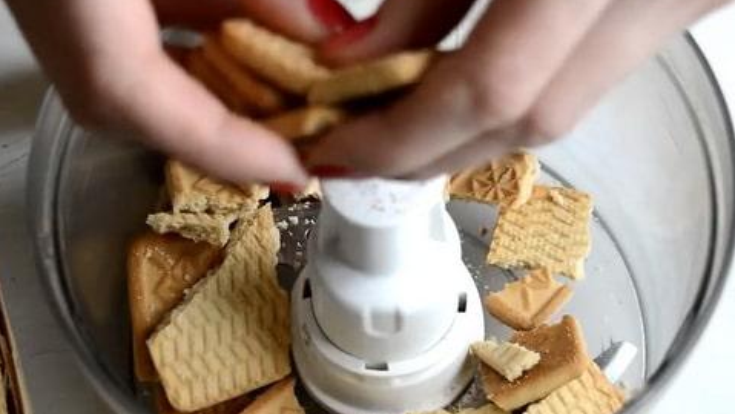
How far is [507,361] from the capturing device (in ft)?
1.64

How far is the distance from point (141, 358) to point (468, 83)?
0.89 ft

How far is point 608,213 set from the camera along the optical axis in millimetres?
617

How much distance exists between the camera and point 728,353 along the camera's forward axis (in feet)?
1.80

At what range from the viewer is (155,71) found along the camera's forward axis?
0.30 meters

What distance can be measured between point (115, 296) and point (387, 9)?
0.82ft

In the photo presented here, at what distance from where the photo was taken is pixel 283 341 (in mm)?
516

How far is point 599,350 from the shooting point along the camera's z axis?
0.57 m

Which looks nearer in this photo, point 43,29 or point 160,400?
point 43,29

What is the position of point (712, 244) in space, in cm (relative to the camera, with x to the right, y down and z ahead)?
(14, 2, 51)

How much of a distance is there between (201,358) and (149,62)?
0.74ft

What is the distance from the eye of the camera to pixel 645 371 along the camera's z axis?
0.56 metres

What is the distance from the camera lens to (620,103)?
1.97 ft

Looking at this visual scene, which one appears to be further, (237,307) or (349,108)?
(237,307)

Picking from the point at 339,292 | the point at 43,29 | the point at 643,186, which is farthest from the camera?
the point at 643,186

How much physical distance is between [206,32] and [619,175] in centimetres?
27

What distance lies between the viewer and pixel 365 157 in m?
0.32

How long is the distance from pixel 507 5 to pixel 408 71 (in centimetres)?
3

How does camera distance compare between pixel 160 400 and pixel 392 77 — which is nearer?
pixel 392 77

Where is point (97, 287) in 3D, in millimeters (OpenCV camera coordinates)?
(-120, 36, 542)

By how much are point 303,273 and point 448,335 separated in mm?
70

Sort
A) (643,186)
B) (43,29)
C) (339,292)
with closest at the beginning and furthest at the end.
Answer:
(43,29) < (339,292) < (643,186)

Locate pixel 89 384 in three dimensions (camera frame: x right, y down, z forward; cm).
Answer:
(-11, 7, 49)
